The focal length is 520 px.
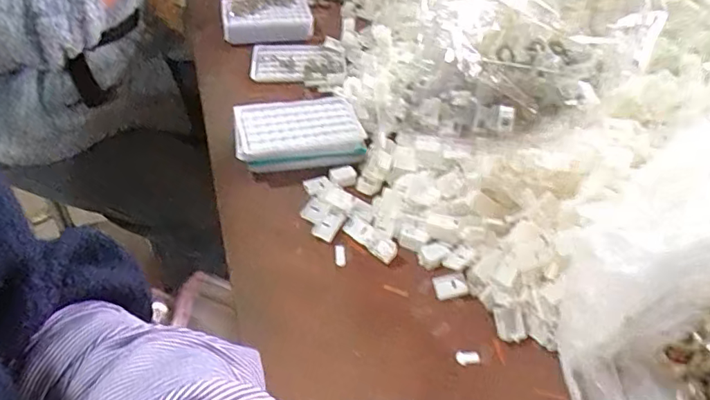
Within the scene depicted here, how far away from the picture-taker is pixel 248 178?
1.839 feet

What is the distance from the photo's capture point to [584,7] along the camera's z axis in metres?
0.669

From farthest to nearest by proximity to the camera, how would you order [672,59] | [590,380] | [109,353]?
[672,59], [590,380], [109,353]

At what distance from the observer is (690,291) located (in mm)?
351

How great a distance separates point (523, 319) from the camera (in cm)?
41.7

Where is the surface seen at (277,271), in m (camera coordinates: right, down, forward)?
(-0.069, 0.064, 0.461)

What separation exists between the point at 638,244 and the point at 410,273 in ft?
0.647

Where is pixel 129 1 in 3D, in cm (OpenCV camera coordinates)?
(-39.2, -34.4, 89.7)

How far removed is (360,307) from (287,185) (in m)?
0.170

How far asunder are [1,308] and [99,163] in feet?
2.174

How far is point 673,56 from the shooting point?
551 mm

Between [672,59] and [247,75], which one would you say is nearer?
[672,59]

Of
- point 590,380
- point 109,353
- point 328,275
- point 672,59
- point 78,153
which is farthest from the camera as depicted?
point 78,153

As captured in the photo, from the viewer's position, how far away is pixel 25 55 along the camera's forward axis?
0.680 m

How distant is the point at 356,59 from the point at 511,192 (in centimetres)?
37.6

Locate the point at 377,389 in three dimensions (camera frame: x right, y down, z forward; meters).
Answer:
(0.017, 0.141, 0.384)

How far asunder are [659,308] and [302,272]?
10.98 inches

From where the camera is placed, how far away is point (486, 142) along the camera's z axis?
0.490 m

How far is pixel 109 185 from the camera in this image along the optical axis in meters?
0.891

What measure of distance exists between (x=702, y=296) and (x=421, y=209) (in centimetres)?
22.7

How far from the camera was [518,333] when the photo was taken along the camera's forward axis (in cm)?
41.2

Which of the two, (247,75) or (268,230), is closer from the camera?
(268,230)

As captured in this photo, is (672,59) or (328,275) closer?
(328,275)
